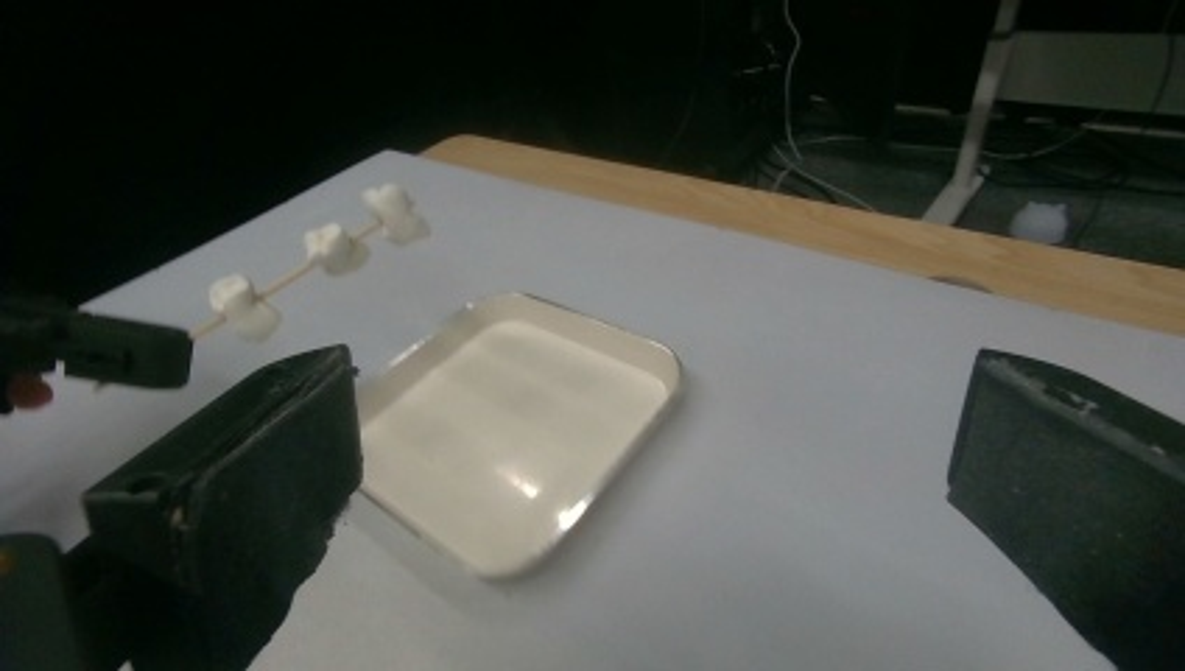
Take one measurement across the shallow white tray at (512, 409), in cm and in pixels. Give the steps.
Actual span: about 14.5 cm
Edge pixels: (411, 526), (581, 314)
Span in the image = sqrt((581 - 411)^2 + (526 - 314)^2) = 272 px
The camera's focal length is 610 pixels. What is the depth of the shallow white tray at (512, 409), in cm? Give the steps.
Distance = focal length * actual span / span in the image = 610 * 14.5 / 272 = 32.5 cm
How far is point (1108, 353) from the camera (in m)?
0.296
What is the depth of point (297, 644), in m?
0.242
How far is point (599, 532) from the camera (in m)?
0.261
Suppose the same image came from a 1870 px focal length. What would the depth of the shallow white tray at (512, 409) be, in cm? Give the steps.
Distance = focal length * actual span / span in the image = 1870 * 14.5 / 272 = 99.7 cm
